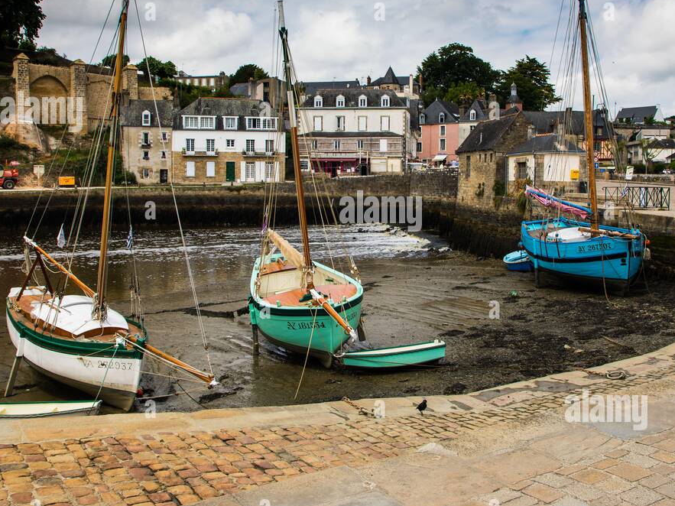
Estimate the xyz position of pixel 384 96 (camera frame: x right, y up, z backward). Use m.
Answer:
(4.48, 14.92, -60.85)

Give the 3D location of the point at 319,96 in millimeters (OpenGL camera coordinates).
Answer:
(-1720, 15112, -62055)

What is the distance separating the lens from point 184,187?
172 ft

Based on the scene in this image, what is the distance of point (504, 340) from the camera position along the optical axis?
1505cm

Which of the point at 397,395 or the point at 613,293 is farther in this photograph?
the point at 613,293

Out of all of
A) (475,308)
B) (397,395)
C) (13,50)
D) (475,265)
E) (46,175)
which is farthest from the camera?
(13,50)

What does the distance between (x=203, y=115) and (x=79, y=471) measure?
52543mm

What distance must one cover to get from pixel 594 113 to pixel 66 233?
49797mm

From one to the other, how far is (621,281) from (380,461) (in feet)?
51.7

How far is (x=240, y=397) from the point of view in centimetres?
1197

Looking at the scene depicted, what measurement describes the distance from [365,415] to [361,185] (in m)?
46.9

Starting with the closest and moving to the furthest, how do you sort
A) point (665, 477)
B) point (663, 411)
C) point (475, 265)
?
1. point (665, 477)
2. point (663, 411)
3. point (475, 265)

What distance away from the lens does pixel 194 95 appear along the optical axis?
75244 millimetres

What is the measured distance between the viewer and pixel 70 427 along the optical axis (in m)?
7.25

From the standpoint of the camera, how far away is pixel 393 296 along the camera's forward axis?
21234 mm

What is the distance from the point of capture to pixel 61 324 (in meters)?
12.4

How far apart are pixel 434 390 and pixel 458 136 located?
61.2 metres

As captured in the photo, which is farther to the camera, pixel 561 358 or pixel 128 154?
pixel 128 154

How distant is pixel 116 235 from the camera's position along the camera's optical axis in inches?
1591

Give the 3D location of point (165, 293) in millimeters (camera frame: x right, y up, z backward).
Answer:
(-5869, -1398, -22466)

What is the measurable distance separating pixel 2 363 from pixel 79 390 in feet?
10.7

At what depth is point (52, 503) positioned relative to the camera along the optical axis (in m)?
5.32

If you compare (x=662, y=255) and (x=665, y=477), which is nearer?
(x=665, y=477)
